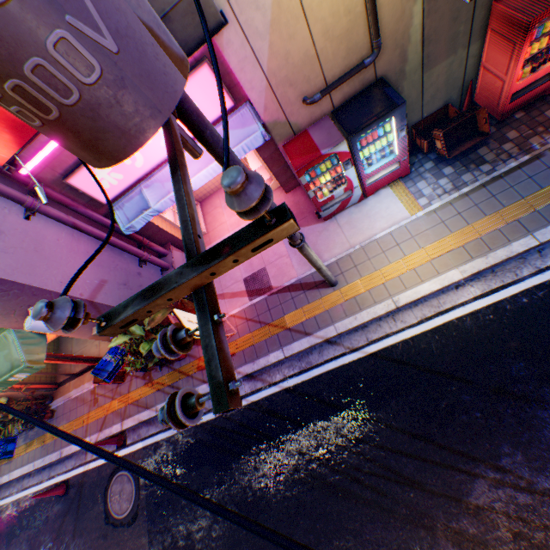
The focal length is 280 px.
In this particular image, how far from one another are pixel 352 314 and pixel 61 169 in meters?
6.80

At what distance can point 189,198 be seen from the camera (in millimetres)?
1521

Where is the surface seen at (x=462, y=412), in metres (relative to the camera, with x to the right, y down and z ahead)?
(3.38, 2.47, 4.95)

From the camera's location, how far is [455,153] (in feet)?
20.2

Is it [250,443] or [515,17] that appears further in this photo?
[250,443]

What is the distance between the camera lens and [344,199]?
675cm

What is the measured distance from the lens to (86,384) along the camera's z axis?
9.32m

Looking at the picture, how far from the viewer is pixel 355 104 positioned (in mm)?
5438

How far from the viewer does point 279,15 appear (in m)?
4.13

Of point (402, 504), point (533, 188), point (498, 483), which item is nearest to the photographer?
point (498, 483)

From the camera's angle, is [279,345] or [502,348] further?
[279,345]

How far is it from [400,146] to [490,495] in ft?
21.3

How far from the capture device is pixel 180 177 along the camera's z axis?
1.56 metres

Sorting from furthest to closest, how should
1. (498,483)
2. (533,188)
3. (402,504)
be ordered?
(533,188)
(402,504)
(498,483)

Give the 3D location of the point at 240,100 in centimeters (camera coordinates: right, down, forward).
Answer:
(-70, -348, 550)

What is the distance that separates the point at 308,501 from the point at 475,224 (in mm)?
6575

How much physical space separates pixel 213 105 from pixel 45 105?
4.96 meters

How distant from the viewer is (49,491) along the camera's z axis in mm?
8070

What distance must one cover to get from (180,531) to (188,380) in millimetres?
3334

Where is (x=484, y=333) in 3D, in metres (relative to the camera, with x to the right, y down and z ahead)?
(3.95, 1.09, 5.19)

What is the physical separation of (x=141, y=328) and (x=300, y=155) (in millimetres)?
5314

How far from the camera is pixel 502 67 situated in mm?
5305

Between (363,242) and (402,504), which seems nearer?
(402,504)
